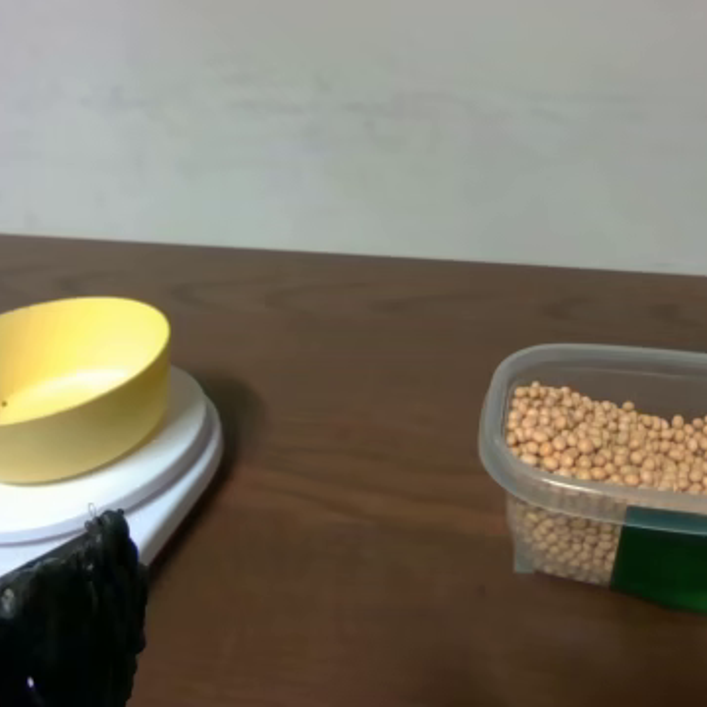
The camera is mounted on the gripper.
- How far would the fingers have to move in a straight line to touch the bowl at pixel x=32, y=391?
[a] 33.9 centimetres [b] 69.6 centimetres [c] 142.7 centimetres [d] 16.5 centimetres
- a
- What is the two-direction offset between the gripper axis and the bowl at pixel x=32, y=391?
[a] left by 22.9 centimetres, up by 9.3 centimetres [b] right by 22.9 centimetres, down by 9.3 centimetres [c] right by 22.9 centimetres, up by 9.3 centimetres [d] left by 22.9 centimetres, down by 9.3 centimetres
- d
